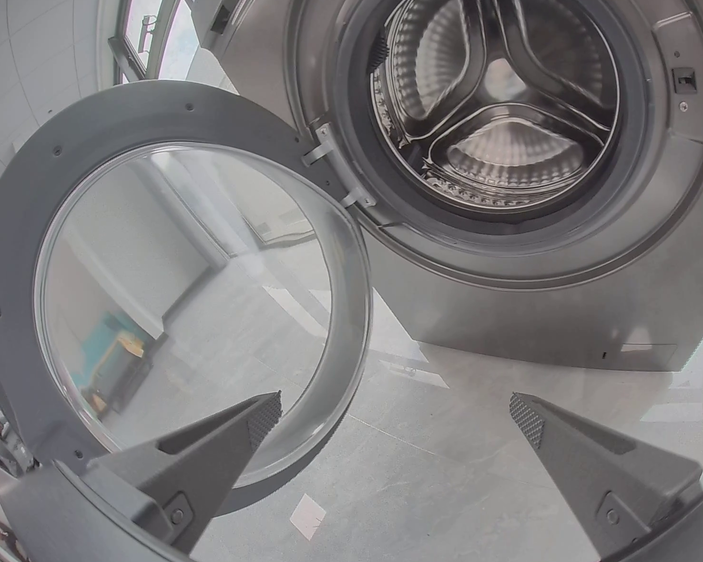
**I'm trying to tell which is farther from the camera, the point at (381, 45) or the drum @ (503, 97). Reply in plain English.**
That would be the drum @ (503, 97).

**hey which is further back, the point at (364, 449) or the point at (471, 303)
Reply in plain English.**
The more distant is the point at (364, 449).

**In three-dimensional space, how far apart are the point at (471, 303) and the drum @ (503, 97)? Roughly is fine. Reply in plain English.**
390 millimetres

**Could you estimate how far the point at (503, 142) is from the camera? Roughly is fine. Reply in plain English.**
Somewhere near 394 millimetres.

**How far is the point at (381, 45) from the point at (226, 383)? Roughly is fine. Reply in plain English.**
They're about 1247 millimetres apart.

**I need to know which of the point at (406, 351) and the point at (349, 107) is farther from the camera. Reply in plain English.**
That's the point at (406, 351).

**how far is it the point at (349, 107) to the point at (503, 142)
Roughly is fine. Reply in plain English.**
Looks like 345 millimetres.

